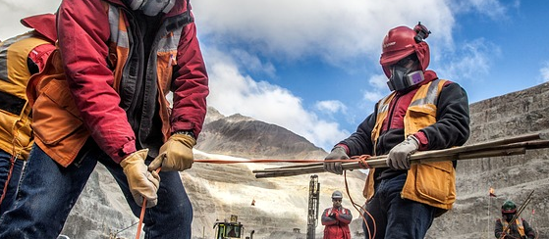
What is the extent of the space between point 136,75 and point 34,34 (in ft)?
5.26

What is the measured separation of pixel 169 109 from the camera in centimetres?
233

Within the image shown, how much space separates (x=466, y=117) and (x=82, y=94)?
6.94ft

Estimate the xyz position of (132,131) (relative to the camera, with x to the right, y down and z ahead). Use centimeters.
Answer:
(-60, 5, 195)

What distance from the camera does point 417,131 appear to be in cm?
268

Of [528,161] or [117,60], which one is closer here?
[117,60]

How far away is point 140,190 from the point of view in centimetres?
181

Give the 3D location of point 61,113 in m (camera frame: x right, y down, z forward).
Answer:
(-0.90, -0.03, 1.97)

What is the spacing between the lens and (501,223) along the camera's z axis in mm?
8875

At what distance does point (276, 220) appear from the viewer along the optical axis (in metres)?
52.7

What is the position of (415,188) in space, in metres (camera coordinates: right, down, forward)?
(0.78, 0.38, 2.50)

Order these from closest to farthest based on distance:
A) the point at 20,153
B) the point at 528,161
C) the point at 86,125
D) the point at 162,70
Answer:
the point at 86,125 < the point at 162,70 < the point at 20,153 < the point at 528,161

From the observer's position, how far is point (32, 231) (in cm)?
180

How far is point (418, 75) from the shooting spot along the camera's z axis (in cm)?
305

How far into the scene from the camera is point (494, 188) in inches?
653

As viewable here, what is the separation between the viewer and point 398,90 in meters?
3.16

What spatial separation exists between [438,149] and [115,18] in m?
1.88

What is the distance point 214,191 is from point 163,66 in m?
54.7

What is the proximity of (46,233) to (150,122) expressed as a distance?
2.12 ft

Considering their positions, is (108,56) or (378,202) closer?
(108,56)

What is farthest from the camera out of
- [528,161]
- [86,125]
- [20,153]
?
[528,161]

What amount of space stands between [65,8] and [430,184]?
202 cm

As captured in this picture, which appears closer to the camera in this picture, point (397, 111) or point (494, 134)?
point (397, 111)
